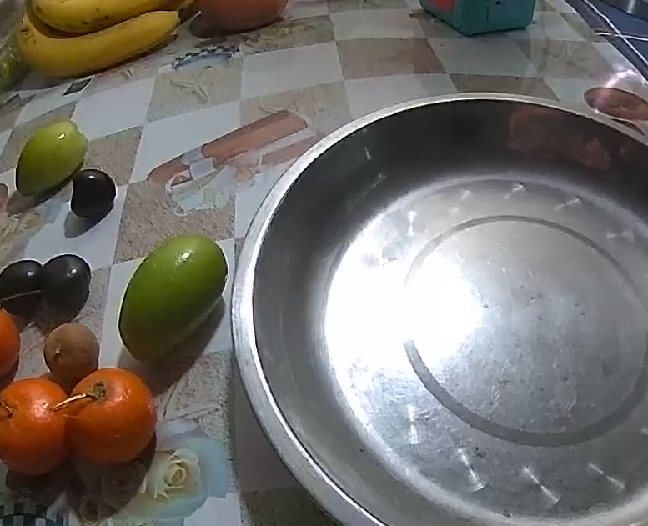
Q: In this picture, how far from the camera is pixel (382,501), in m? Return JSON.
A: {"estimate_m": 0.148}
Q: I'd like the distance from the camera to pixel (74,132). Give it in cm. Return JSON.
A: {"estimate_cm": 29.4}
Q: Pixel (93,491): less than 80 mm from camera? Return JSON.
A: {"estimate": false}
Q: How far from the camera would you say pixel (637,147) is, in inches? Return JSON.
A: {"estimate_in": 8.9}
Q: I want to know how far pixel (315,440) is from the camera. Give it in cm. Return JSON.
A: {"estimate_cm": 15.9}
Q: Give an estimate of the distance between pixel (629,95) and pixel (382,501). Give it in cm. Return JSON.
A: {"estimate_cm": 32.0}
